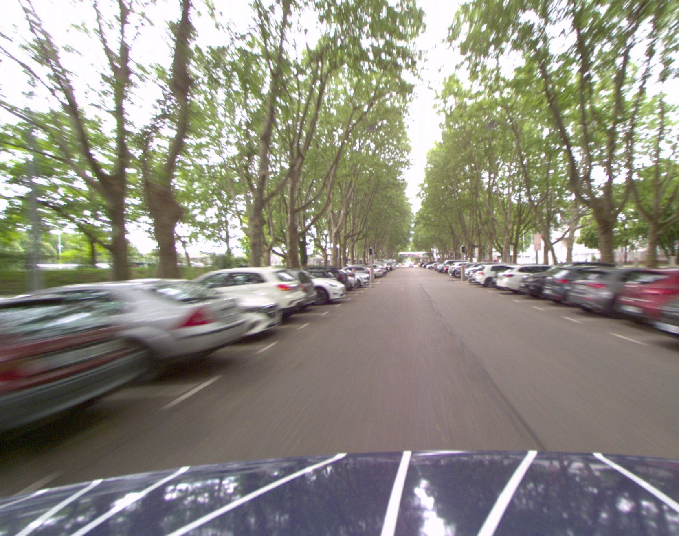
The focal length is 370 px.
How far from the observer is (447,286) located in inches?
942

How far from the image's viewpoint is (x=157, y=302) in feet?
19.6

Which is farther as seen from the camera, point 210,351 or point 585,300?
point 585,300

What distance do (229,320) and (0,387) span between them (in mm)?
3036

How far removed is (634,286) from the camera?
767cm

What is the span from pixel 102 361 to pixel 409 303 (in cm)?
1180

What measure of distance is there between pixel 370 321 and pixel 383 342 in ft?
9.56

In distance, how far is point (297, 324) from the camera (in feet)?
37.4

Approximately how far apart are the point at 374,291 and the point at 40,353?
1917 cm

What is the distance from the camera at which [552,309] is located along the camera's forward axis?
11831 millimetres

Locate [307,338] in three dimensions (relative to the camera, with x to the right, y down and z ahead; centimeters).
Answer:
(-65, 166, 909)

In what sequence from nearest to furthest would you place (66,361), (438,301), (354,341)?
1. (66,361)
2. (354,341)
3. (438,301)

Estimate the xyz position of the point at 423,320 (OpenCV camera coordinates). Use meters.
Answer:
(2.48, 1.51, 10.40)

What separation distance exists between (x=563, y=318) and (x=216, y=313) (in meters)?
9.16

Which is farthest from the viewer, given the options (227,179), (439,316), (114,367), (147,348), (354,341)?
(227,179)

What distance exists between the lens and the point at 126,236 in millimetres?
21816

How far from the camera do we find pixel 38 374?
3861mm

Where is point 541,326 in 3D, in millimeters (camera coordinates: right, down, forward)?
(5252, 1506, 8758)

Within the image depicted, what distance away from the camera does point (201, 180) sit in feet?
148

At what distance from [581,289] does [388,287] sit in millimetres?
15513

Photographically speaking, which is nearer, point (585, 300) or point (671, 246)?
point (585, 300)

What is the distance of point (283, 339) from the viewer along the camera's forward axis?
29.8ft

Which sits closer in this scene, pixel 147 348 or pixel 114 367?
pixel 114 367
